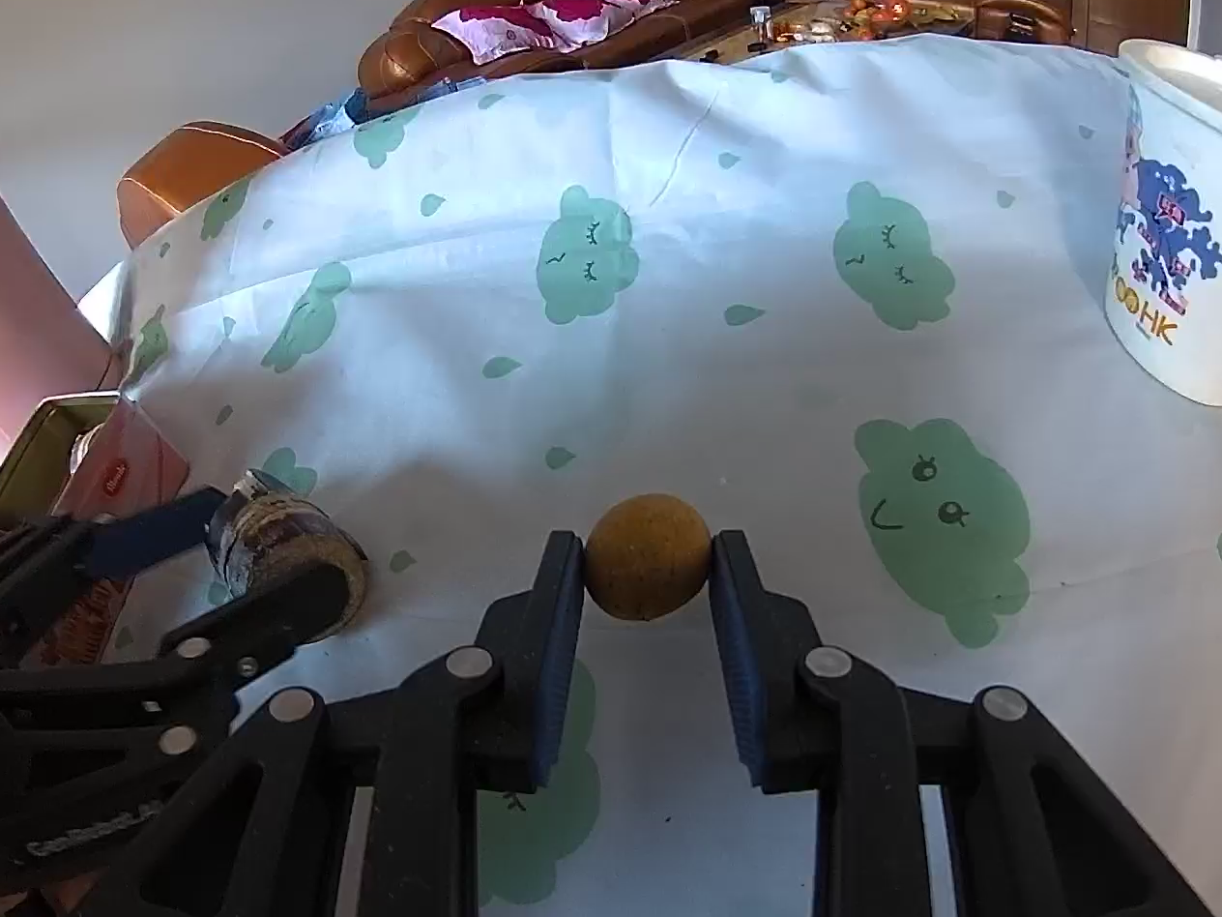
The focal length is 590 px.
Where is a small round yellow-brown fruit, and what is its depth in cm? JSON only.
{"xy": [648, 571], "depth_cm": 10.8}
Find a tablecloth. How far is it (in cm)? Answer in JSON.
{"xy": [731, 272], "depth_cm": 21.8}
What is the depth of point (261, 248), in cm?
28.2
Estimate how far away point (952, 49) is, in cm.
20.8
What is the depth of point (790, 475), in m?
0.15
